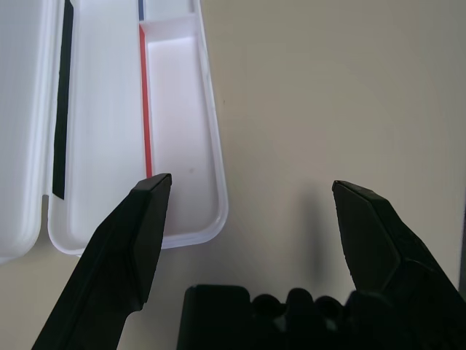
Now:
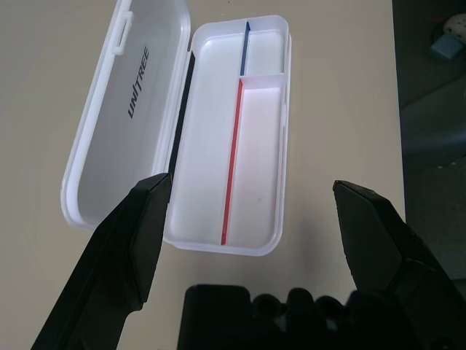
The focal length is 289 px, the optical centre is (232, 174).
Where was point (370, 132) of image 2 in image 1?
[427, 187]
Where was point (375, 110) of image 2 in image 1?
[439, 158]
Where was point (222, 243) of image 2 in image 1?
hidden
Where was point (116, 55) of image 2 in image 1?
out of view
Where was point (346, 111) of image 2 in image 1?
[400, 148]
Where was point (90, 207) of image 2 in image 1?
out of view
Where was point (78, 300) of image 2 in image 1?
on the gripper
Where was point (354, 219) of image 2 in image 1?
on the gripper
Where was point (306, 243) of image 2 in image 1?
hidden
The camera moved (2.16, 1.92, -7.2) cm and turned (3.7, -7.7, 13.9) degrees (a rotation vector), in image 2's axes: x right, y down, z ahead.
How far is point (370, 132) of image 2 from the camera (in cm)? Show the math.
Match in image 1: (427, 187)
Lens distortion: small
Without the rotation = (427, 187) rotated by (-3.7, 7.7, -13.9) degrees = (489, 150)
Parallax in x = 489 - 370 = 119 px
Pixels from centre = 489 - 232 = 257 px
Depth = (focal length · move right - pixels from centre · move ahead) / parallax = (289 · 2.16 - 257 · (-7.2)) / 119 = (624.24 - (-1850.4)) / 119 = 2474.64 / 119 = 20.8 cm
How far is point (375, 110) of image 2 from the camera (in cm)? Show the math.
Match in image 1: (439, 158)
Lens distortion: small
Without the rotation = (439, 158) rotated by (-3.7, 7.7, -13.9) degrees = (493, 116)
Parallax in x = 493 - 375 = 118 px
Pixels from centre = 493 - 232 = 261 px
Depth = (focal length · move right - pixels from centre · move ahead) / parallax = (289 · 2.16 - 261 · (-7.2)) / 118 = (624.24 - (-1879.2)) / 118 = 2503.44 / 118 = 21.2 cm
